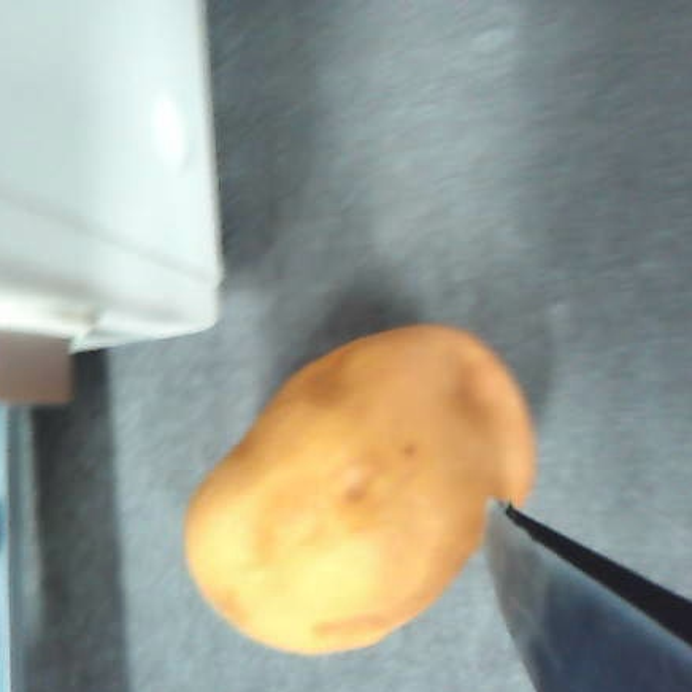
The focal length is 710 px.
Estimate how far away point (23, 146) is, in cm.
12.0
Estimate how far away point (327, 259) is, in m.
0.217
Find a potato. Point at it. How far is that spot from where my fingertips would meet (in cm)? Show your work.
Where the fingertips would meet: at (251, 516), depth ≈ 13.4 cm
Potato: at (359, 484), depth ≈ 15.6 cm
Forward = object depth − fingertip depth = 15.6 − 13.4 = 2.2 cm
Right of the fingertips ≈ 2.4 cm
Down from the fingertips ≈ -0.3 cm
Total distance = √(forward² + right² + down²) = √(2.2² + 2.4² + (-0.3)²) = 3.3 cm
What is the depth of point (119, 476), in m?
0.240
